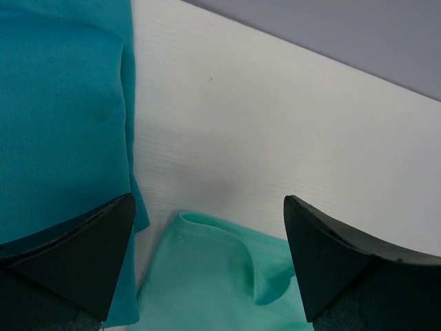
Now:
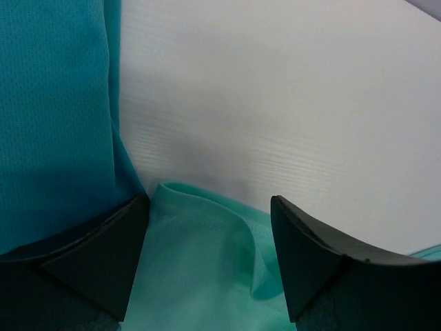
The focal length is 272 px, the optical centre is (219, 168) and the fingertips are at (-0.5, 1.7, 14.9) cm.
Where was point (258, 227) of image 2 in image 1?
[259, 246]
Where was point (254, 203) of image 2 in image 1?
[255, 227]
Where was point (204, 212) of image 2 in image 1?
[212, 236]
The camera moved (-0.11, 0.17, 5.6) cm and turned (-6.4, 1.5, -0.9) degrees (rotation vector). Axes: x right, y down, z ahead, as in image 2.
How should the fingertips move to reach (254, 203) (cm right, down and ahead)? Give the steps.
Same point in image 1: (255, 227)
Lens distortion: small
With the camera's turn undone = (255, 227) rotated by (6.4, -1.5, 0.9) degrees = (247, 196)
Parallax in x = 247 − 254 = -7 px, too small to triangulate
Depth by eye ≈ 17.9 cm
Right of the camera = (x − centre x) × depth / focal length = (254 − 219) × 17.9 / 272 = 2.3 cm
Down from the camera = (y − centre y) × depth / focal length = (203 − 168) × 17.9 / 272 = 2.3 cm
Offset = (right, down, depth) − fingertips = (2.3, 2.3, 17.9) − (-0.5, 1.7, 14.9) = (2.8, 0.6, 3.0) cm
Between the fingers? no
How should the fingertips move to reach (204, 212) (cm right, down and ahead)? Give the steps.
Same point in image 1: (212, 236)
Lens distortion: small, but the shift is too small to rely on once the turn is undone
Depth by eye ≈ 16.2 cm
Right of the camera = (x − centre x) × depth / focal length = (204 − 219) × 16.2 / 272 = -0.9 cm
Down from the camera = (y − centre y) × depth / focal length = (212 − 168) × 16.2 / 272 = 2.6 cm
Offset = (right, down, depth) − fingertips = (-0.9, 2.6, 16.2) − (-0.5, 1.7, 14.9) = (-0.4, 0.9, 1.3) cm
Between the fingers? maybe
